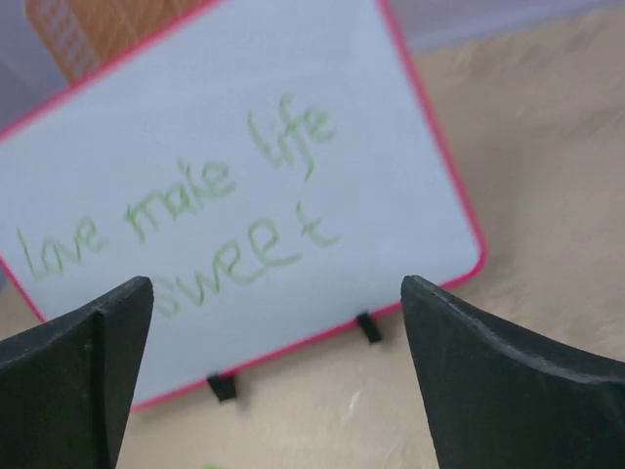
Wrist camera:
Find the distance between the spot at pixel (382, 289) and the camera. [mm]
Depth: 384 millimeters.
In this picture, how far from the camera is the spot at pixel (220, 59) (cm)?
About 33.0 centimeters from the camera.
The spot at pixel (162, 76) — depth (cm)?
Roughly 33.4 centimeters.
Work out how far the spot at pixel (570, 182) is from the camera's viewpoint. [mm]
The camera is 423 millimeters from the spot at pixel (570, 182).
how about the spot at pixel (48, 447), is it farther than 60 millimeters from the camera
yes
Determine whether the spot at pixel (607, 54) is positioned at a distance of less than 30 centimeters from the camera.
no
